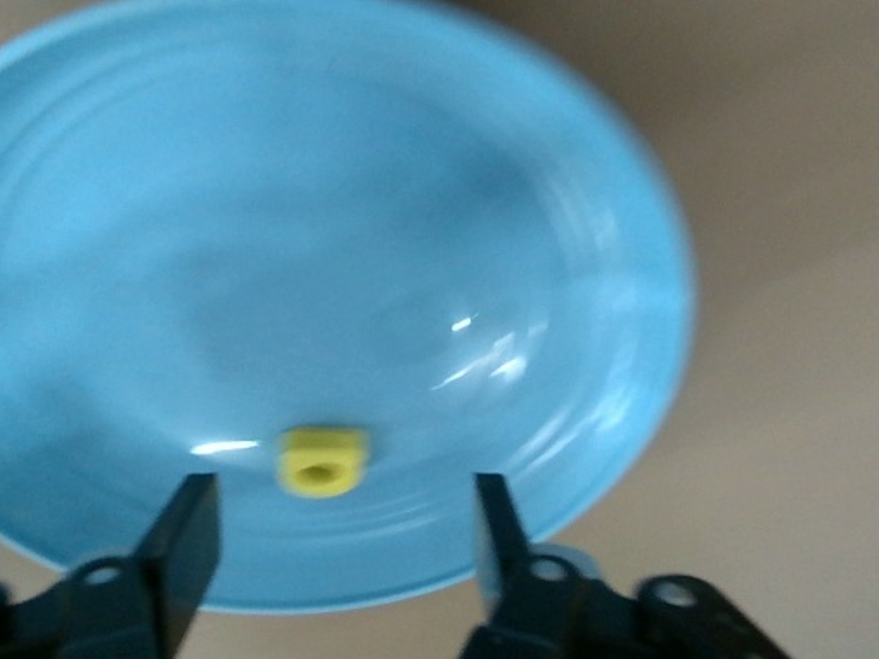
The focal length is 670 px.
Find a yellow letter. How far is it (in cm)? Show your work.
Location: (322, 460)
Opposite edges: (275, 462), (367, 462)
Apparent size = 367 − 275 = 92 px
Physical size ≈ 2.8 cm
Depth = focal length × physical size / apparent size = 670 × 2.8 / 92 = 20.4 cm
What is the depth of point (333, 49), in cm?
13.6
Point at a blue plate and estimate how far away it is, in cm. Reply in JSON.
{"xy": [90, 175], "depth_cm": 15.2}
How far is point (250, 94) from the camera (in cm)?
14.5
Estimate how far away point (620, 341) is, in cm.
17.7
